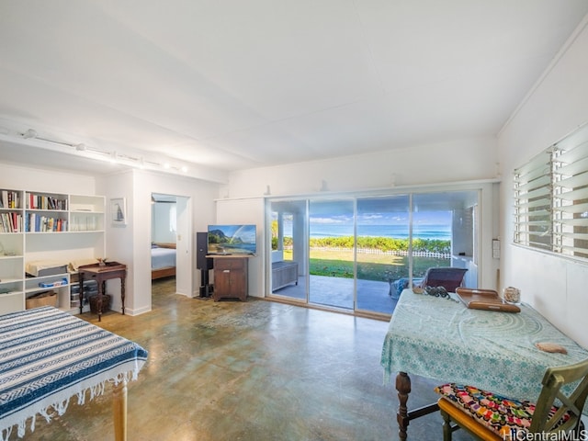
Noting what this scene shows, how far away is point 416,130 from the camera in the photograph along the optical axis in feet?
10.6

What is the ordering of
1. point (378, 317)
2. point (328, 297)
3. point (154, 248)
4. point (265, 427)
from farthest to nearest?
point (154, 248) → point (328, 297) → point (378, 317) → point (265, 427)

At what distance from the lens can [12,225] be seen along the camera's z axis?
3.56 m

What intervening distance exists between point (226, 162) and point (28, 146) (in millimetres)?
2589

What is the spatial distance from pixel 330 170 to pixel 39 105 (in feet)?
12.4

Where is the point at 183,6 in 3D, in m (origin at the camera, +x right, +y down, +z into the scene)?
(-0.60, -1.15, 1.39)

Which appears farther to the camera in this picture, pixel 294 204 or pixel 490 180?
pixel 294 204

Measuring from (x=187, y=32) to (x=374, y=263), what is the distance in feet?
13.6

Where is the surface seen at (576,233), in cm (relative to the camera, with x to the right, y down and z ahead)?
(164, 8, 149)

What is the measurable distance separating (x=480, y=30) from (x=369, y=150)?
2546 millimetres

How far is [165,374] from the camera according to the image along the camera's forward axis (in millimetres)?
2564

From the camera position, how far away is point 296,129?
10.4ft

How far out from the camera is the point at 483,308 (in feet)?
6.65

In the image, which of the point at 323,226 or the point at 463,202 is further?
the point at 323,226

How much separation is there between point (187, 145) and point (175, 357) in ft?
9.16

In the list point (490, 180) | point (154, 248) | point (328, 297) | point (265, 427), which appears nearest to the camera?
point (265, 427)

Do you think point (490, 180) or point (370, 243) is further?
point (370, 243)

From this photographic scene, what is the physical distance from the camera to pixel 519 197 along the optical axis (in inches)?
99.0

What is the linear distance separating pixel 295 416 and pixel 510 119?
3.64 meters

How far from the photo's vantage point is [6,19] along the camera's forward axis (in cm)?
145

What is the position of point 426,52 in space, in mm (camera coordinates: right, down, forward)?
(905, -1143, 1752)

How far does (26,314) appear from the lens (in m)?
1.92

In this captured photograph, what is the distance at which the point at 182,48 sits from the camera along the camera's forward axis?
5.55 feet
